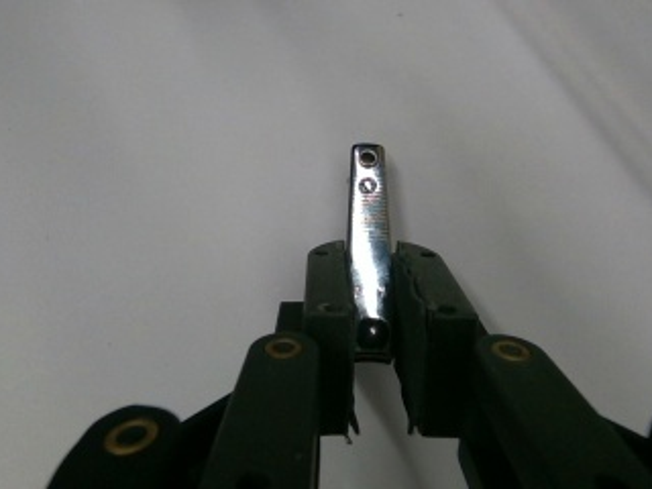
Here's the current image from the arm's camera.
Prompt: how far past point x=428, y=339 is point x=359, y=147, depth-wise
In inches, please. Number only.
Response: 1.3

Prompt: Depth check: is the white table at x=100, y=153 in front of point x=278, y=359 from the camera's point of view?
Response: no

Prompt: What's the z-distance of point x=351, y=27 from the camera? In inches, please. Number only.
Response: 5.7

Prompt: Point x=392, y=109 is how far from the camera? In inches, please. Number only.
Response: 5.3

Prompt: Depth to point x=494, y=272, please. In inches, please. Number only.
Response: 4.7

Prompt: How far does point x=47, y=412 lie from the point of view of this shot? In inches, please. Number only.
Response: 4.6

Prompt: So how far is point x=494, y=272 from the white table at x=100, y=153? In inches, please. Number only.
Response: 4.8

